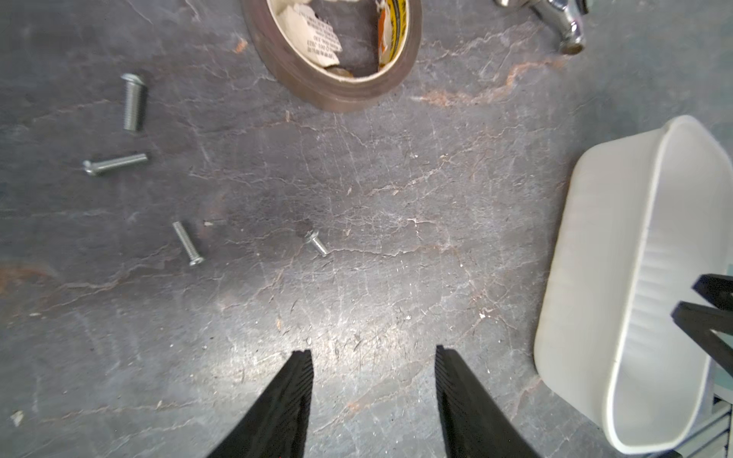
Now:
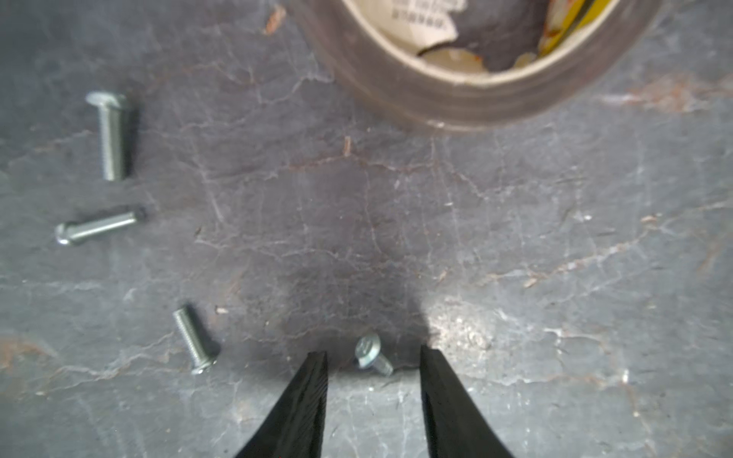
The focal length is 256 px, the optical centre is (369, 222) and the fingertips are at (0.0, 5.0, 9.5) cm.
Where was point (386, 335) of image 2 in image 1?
[321, 231]
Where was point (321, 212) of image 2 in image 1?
[274, 154]
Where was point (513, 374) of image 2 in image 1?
[396, 249]
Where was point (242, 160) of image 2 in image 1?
[222, 122]
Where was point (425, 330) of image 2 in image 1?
[344, 225]
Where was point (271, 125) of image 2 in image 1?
[240, 102]
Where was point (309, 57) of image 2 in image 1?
[262, 67]
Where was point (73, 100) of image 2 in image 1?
[97, 79]
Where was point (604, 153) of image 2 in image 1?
[417, 123]
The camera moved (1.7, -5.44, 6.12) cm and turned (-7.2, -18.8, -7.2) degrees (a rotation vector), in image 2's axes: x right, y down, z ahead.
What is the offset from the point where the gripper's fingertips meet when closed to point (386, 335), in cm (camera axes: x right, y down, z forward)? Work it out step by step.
Match in image 1: (321, 231)
Lens distortion: small
Without the rotation = (321, 231) rotated by (7.2, 18.8, 7.2) degrees = (407, 198)
Disparity in y = 198 - 335 = -137 px
Pixels from centre = 198 - 222 = -24 px
Depth = (focal length × move down - pixels from centre × move ahead) / disparity = (256 × (-5.44) - (-24) × 6.12) / (-137) = (-1392.64 - (-146.88)) / (-137) = -1245.76 / (-137) = 9.1 cm
Right of the camera ≈ 0.6 cm
Down from the camera ≈ 3.8 cm
From the fingertips = (right, down, depth) - fingertips = (0.6, 3.8, 9.1) - (0.0, 5.0, 9.5) = (0.6, -1.2, -0.4) cm
If I closed now, would that point be between the fingertips? maybe
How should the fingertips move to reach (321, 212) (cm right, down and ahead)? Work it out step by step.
Match in image 1: (274, 154)
Lens distortion: small
Without the rotation = (274, 154) rotated by (7.2, 18.8, 7.2) degrees = (371, 117)
Disparity in y = 117 - 212 = -95 px
Pixels from centre = 117 - 222 = -105 px
Depth = (focal length × move down - pixels from centre × move ahead) / disparity = (256 × (-5.44) - (-105) × 6.12) / (-95) = (-1392.64 - (-642.6)) / (-95) = -750.04 / (-95) = 7.9 cm
Right of the camera = (x - centre x) × depth / focal length = (321 - 369) × 7.9 / 256 = -1.5 cm
Down from the camera = (y - centre y) × depth / focal length = (212 - 222) × 7.9 / 256 = -0.3 cm
From the fingertips = (right, down, depth) - fingertips = (-1.5, -0.3, 7.9) - (0.0, 5.0, 9.5) = (-1.5, -5.3, -1.6) cm
If I closed now, would that point be between the fingertips? no
